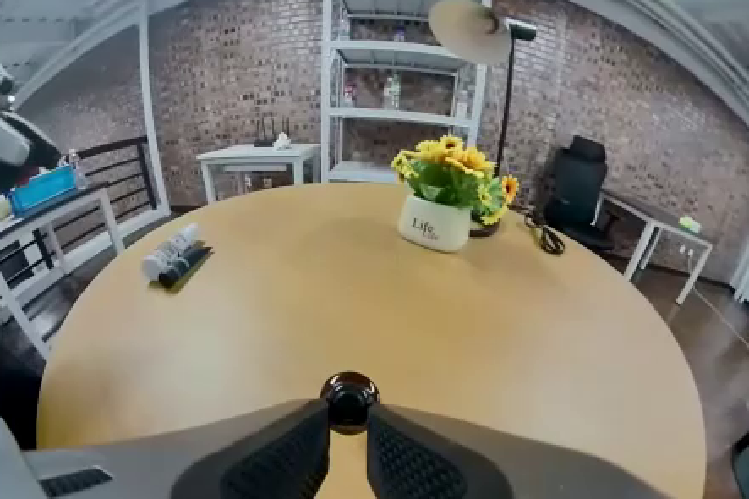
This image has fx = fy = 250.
**Question:** To pick up the flowerpot @ (x=433, y=225), how wide is it across, in millimetres? Reply in plain English.
**Answer:** Roughly 73 mm.

**Question:** What is the length of the flowerpot @ (x=433, y=225) at its widest or tallest, whichever is longer, in millimetres? Reply in plain English.
**Answer:** Somewhere around 127 mm.

**Question:** Between the dark bottle @ (x=347, y=403) and the flowerpot @ (x=433, y=225), what's the distance, in millimetres? Reply in plain English.
**Answer:** About 360 mm.

